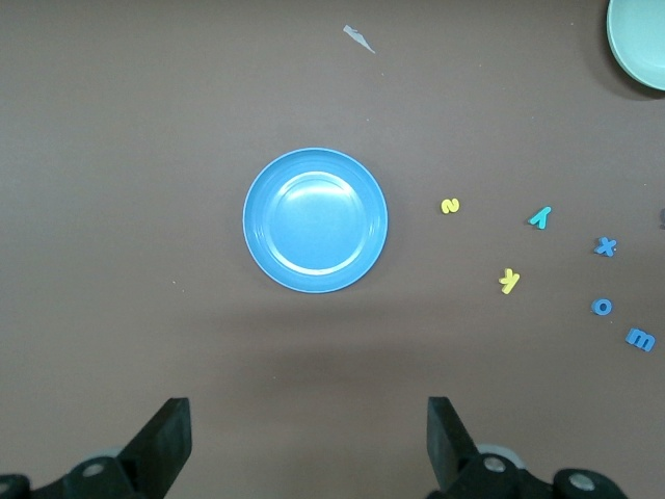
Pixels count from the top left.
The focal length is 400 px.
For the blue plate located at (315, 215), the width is 19.6cm.
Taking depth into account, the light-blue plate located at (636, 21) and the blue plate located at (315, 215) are 51.1cm apart.
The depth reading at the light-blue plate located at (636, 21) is 54.6cm.
